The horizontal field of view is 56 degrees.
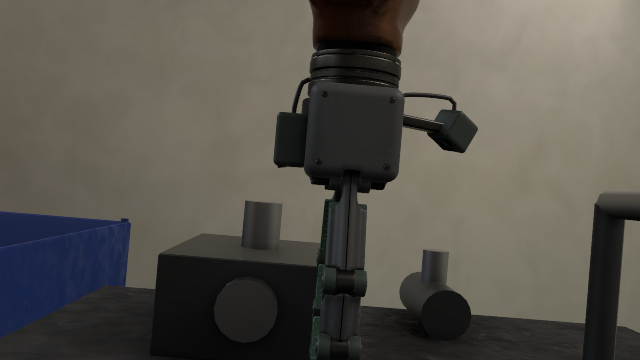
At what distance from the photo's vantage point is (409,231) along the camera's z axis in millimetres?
4646

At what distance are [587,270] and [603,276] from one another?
186.40 inches

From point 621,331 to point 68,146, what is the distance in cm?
435.2

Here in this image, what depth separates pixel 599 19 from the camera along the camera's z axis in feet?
15.467

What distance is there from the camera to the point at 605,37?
4.714 meters

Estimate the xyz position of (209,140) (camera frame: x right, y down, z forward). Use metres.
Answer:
(-0.852, -0.305, 4.605)

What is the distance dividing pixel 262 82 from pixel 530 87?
2100 mm

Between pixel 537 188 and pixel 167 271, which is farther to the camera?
pixel 537 188

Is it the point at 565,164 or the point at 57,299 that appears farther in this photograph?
the point at 565,164

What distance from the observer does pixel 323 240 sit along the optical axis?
0.460m

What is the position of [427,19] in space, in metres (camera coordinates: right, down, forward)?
(0.841, -1.255, 4.670)

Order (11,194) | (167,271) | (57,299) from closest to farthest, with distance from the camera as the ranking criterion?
1. (167,271)
2. (57,299)
3. (11,194)

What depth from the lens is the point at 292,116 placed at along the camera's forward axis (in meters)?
0.400

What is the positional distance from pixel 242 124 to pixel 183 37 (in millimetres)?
810

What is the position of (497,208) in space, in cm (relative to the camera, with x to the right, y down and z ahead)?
(138.8, 22.3, 467.0)

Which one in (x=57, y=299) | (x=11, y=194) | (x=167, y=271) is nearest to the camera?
(x=167, y=271)

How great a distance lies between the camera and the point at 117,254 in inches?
68.65

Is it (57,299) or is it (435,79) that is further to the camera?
(435,79)

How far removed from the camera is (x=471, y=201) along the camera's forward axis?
4.664 meters

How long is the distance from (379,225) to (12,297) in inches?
144.86

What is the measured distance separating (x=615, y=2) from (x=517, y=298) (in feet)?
8.074

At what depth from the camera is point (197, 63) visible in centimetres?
460.9

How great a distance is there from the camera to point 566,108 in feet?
15.411
